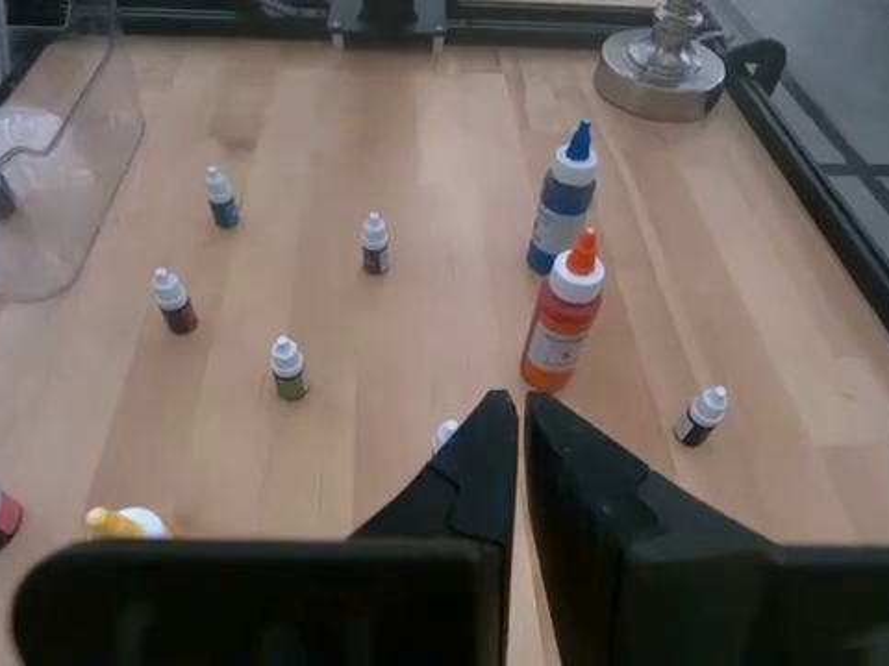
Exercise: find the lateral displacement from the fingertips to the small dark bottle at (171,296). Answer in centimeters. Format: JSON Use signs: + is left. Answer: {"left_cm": 18.6}
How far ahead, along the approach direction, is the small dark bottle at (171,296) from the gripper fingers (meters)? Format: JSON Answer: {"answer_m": 0.257}
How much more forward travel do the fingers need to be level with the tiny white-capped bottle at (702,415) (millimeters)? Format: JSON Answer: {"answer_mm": 210}
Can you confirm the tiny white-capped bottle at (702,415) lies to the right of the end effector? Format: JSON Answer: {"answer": true}
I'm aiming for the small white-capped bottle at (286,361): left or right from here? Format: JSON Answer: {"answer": "left"}
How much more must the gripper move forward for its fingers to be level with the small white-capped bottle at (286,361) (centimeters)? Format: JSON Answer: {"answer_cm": 21.7}
